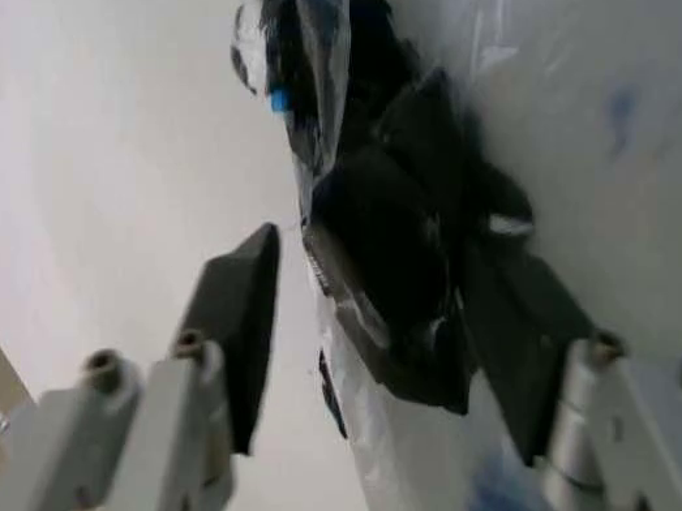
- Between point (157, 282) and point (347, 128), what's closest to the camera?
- It's point (347, 128).
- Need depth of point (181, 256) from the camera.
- Estimated at 0.264 meters.
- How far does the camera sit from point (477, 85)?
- I'd estimate 0.129 meters.
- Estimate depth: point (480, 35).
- Around 0.125 meters.
